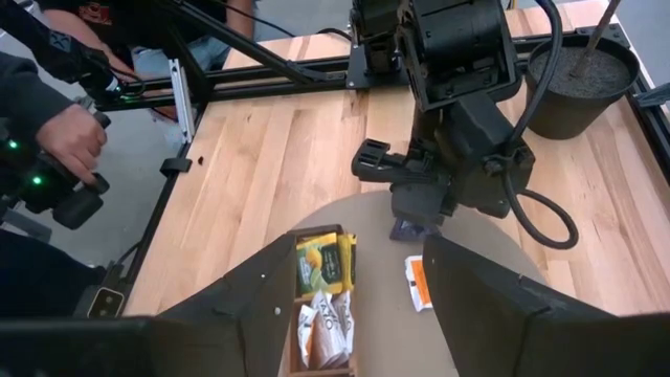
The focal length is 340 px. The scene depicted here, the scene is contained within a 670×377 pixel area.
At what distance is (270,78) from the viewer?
68.5cm

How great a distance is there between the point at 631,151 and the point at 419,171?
0.333 metres

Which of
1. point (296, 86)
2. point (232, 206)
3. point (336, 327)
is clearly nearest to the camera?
point (336, 327)

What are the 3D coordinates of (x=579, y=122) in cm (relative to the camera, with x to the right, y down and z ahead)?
(32.4, -9.0, 43.9)

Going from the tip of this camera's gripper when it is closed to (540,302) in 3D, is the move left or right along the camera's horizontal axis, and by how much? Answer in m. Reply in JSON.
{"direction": "right", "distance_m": 0.029}

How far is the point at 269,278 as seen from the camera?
0.239ft

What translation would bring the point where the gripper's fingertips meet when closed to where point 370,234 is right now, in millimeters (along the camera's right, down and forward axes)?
(42, 42, 359)

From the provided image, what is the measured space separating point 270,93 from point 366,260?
0.396 metres

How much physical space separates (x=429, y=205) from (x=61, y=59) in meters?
0.732

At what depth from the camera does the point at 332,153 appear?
0.561 meters

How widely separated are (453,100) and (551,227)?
26.3 centimetres

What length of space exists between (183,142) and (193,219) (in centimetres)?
18.2

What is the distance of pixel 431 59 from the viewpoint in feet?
0.848

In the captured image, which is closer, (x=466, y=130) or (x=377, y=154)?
(x=466, y=130)

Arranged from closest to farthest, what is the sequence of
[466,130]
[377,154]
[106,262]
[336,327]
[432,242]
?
[432,242]
[466,130]
[336,327]
[377,154]
[106,262]

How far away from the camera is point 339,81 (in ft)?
2.063

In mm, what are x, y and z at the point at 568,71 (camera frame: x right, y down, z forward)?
(310, -155, 438)

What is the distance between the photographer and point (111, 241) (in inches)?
63.42

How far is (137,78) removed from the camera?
75.7cm

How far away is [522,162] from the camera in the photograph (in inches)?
9.90

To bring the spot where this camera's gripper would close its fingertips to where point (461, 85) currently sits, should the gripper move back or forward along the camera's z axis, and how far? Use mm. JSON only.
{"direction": "forward", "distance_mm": 160}

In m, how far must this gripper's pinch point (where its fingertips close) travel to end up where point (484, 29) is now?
0.221

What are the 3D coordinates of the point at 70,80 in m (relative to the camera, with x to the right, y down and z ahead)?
(-0.527, -0.223, 0.677)

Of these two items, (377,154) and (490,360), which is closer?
(490,360)

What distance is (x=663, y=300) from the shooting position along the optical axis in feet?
1.170

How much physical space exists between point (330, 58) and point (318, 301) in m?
0.480
